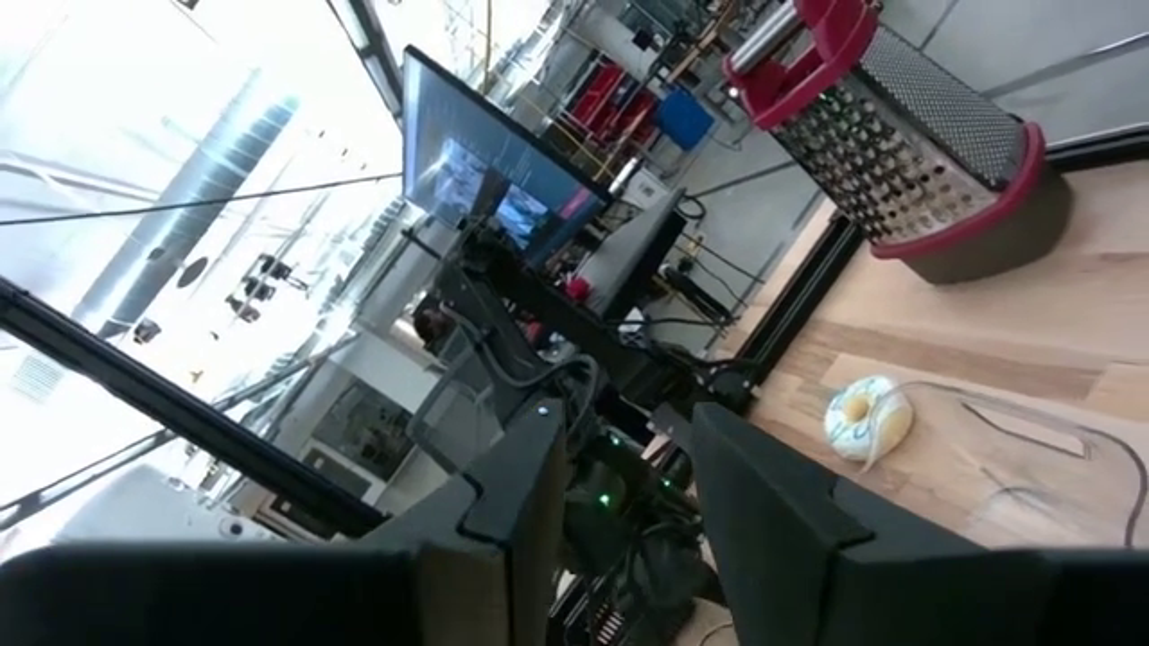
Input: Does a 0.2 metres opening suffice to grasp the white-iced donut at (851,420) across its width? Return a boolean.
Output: true
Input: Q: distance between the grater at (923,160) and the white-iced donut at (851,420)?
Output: about 0.235 metres
